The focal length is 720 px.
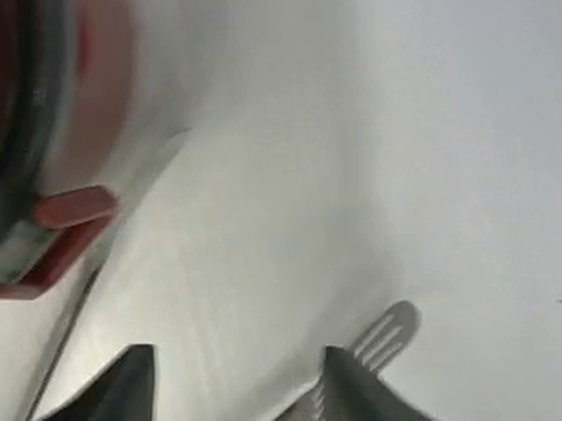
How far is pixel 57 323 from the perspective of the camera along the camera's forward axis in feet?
0.917

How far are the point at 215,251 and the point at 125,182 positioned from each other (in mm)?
43

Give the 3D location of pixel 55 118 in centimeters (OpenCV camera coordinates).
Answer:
(-5.2, -2.1, 16.5)

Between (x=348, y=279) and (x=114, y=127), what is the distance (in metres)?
0.105

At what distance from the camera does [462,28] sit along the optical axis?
26.2cm

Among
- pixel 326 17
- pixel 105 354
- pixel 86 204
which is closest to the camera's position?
pixel 86 204

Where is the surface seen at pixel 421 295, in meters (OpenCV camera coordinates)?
(0.054, 0.033, 0.278)

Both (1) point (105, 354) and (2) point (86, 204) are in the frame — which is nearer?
(2) point (86, 204)

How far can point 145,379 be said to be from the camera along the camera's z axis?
12.7cm

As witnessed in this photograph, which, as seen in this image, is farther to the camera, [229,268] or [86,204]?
[229,268]

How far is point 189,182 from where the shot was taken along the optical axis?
271 mm

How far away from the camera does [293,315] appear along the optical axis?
11.00 inches

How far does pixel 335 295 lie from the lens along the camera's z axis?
27.8 centimetres

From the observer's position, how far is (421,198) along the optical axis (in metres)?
0.272

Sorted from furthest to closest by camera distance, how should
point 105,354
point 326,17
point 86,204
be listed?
point 105,354
point 326,17
point 86,204

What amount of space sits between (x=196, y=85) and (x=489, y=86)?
0.347ft

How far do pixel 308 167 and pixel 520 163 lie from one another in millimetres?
78

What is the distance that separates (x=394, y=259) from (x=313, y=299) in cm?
3.4

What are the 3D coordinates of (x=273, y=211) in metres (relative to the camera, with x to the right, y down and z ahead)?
(-0.003, 0.001, 0.273)

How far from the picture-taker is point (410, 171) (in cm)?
27.1

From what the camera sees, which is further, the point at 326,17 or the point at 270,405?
the point at 270,405

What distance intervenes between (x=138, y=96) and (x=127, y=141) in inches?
0.68

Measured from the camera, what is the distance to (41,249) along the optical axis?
0.176 m
